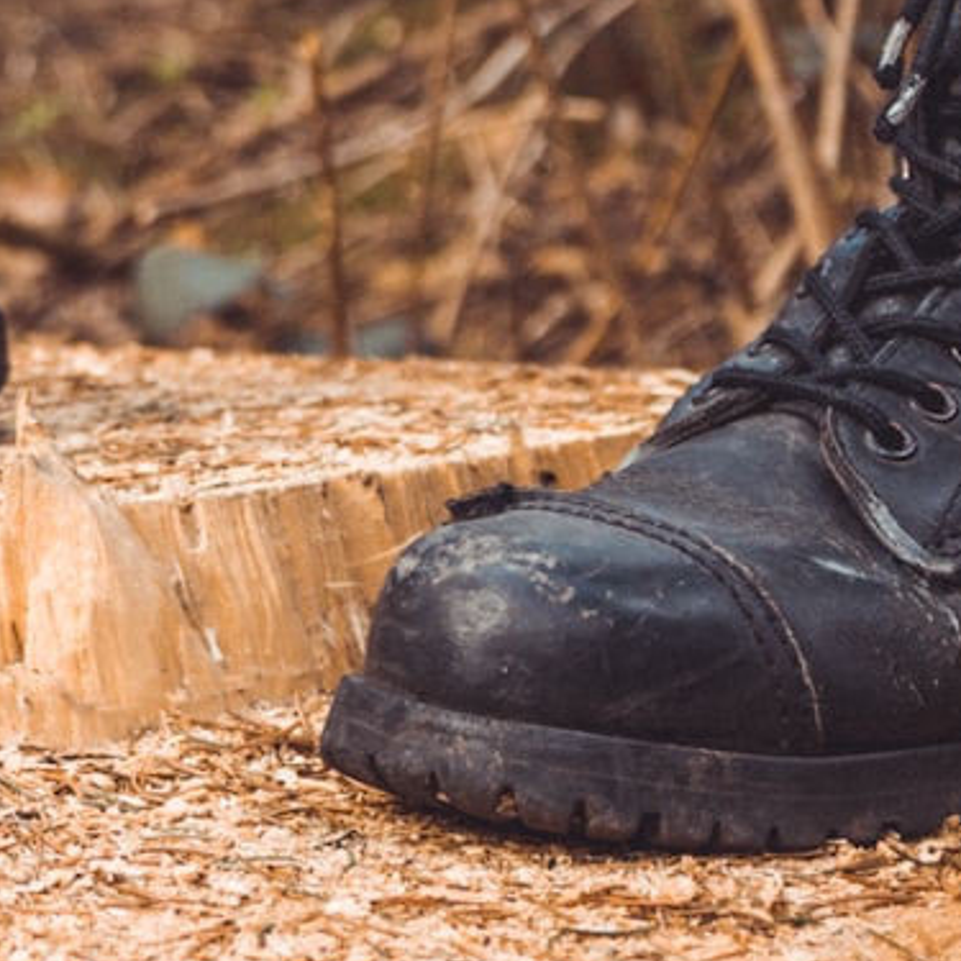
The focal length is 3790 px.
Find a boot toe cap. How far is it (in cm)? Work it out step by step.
Pixel: (593, 634)
Edge pixels: (383, 593), (808, 685)
Apparent size = √((808 - 383)² + (685 - 593)²) = 435 px
True size ≈ 9.2 cm
Distance from the camera = focal length · true size / apparent size = 3790 · 9.2 / 435 = 80.2 cm
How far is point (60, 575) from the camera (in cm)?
85.1
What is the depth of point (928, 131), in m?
0.885
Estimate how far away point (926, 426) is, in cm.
84.6
